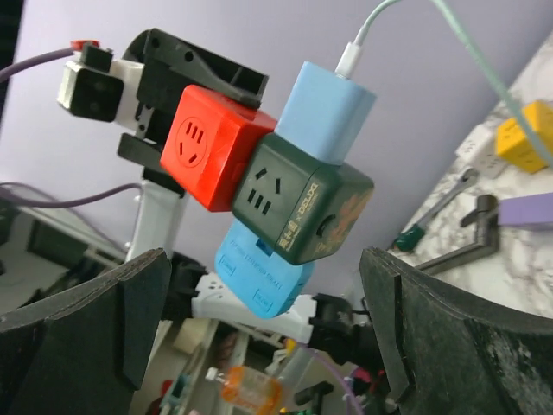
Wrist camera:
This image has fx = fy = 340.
From the camera's view, can you rule out the yellow cube at (513, 147) being to the left of the plug at (216, 133)?
1. no 2. yes
-> 2. yes
If the column index for the yellow cube at (513, 147) were accidentally copied from the plug at (216, 133), would it be too large or too small, with columns numbered left to right?
1. too small 2. too large
-> 1. too small
A helper must lay a rope straight from the camera to one object. Which requires the longest rope, the yellow cube at (513, 147) or the plug at (216, 133)?
1. the yellow cube 2. the plug
-> 1. the yellow cube
